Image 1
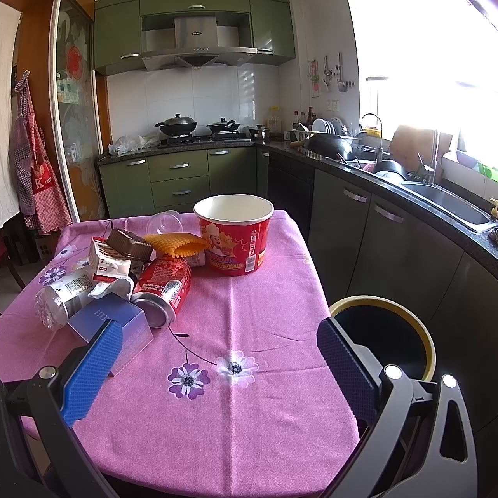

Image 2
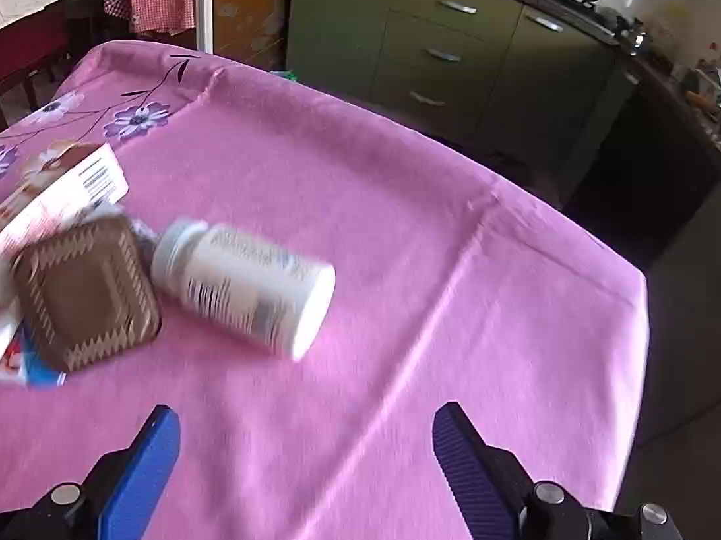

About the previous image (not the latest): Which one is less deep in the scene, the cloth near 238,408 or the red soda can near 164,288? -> cloth
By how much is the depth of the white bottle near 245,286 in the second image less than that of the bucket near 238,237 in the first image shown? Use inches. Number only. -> 7.0
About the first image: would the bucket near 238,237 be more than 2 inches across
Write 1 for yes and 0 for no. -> 1
